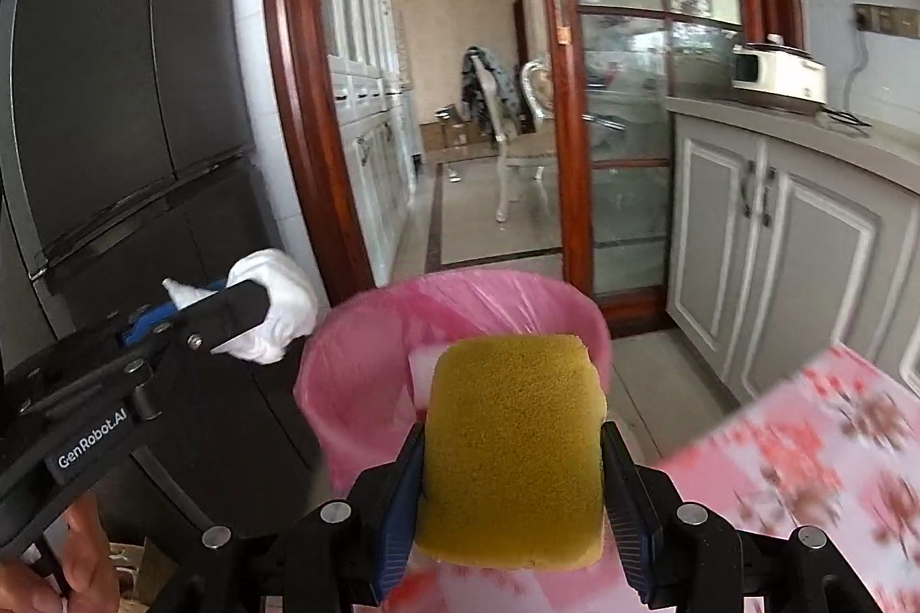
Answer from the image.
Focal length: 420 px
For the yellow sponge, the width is 45 millimetres.
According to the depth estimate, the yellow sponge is 101 millimetres from the camera.
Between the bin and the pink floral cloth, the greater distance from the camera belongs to the bin.
